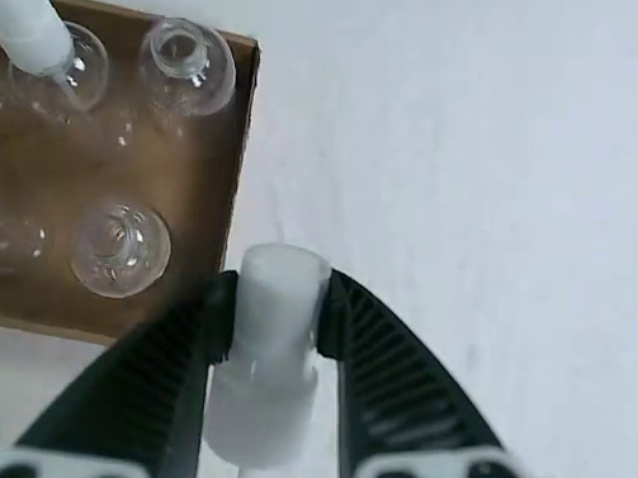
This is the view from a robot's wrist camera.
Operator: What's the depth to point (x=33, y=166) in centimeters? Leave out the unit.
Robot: 30.6
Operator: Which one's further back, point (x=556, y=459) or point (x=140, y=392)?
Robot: point (x=556, y=459)
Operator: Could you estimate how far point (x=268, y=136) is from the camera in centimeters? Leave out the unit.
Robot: 31.9
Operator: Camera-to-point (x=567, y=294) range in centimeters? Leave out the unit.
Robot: 33.4
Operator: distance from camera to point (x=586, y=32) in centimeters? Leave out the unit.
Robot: 34.6
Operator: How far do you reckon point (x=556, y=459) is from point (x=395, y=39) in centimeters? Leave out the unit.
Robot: 25.3
